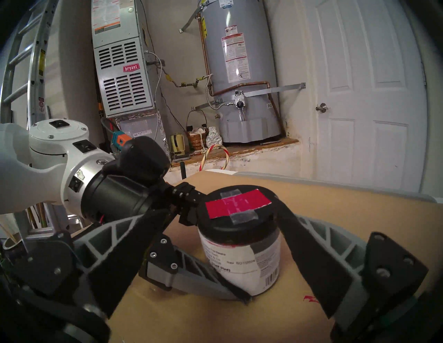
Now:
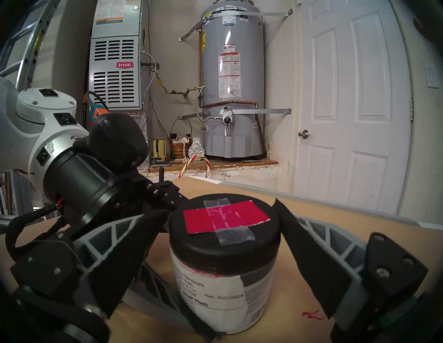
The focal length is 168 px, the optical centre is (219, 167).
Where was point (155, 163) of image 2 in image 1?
[176, 157]
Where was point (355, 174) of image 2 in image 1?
[378, 144]
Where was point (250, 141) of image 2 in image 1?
[267, 122]
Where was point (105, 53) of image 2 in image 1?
[110, 60]
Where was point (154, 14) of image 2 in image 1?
[151, 10]
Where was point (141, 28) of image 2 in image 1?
[140, 29]
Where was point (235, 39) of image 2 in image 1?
[236, 20]
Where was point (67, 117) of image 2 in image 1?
[86, 144]
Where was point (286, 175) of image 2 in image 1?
[308, 153]
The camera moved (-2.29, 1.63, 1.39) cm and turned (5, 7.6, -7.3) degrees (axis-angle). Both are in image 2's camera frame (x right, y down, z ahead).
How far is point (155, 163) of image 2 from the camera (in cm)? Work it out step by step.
In image 1: (176, 157)
Lens distortion: small
Corrected for the turn = (176, 157) rotated by (-5, -7.6, 7.3) degrees = (152, 164)
Shift in x = 152 − 155 = -3 px, too small to triangulate
Depth ≈ 137.8 cm
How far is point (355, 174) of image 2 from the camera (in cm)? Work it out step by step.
In image 1: (378, 144)
Lens distortion: too large to triangulate
Depth ≈ 89.6 cm
